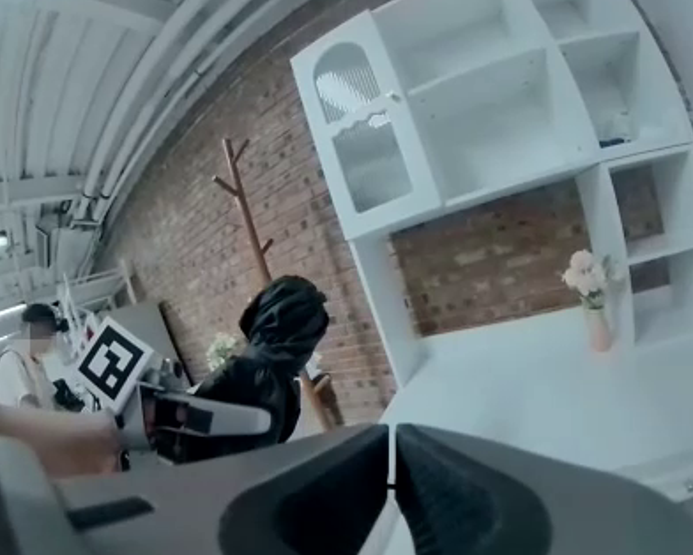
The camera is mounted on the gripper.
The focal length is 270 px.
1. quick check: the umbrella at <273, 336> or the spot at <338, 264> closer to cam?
The umbrella at <273, 336>.
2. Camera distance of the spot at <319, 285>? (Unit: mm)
1284 mm.
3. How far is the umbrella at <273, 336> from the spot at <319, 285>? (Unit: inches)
40.2 in.
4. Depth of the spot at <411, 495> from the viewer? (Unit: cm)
8.2 cm.
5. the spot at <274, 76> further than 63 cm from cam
Yep.
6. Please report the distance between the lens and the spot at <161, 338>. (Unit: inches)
85.3 in.
